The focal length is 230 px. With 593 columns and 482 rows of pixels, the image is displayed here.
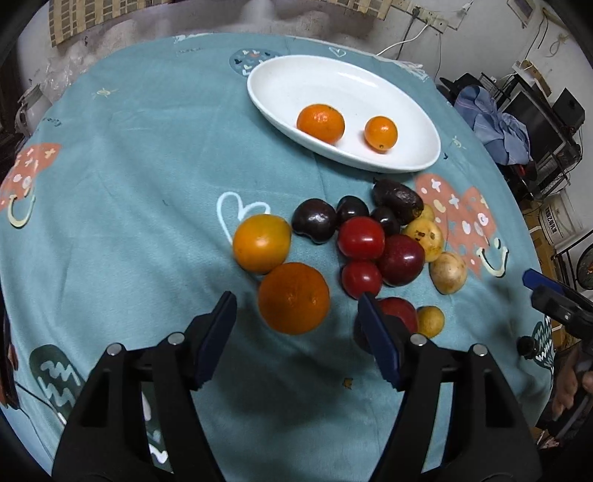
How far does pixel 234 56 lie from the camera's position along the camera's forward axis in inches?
10.98

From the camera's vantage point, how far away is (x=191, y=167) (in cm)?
18.0

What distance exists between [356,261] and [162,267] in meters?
0.135

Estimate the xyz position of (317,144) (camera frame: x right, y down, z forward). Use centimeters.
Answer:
(1.7, -7.6, 17.7)

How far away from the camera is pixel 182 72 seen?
0.791 ft

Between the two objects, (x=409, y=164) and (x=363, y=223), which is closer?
(x=363, y=223)

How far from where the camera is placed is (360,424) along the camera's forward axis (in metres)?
0.115

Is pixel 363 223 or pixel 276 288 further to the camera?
pixel 363 223

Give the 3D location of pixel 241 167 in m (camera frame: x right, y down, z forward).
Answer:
(-0.048, -0.060, 0.190)

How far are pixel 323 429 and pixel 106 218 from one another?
0.229m

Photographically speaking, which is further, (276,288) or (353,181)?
(353,181)

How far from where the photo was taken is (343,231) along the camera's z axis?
5.89 inches

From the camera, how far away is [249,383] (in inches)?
4.70

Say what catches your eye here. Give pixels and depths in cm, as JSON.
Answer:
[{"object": "white oval dish", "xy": [281, 74], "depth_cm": 25.7}, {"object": "teal cloth", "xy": [129, 185], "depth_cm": 15.5}, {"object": "yellow-orange fruit", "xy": [261, 243], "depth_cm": 13.4}]

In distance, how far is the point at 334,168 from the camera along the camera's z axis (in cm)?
21.0

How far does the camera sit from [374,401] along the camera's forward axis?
125 mm

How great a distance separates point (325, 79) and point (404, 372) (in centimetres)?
36.4

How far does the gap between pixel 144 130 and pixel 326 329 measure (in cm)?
25.7
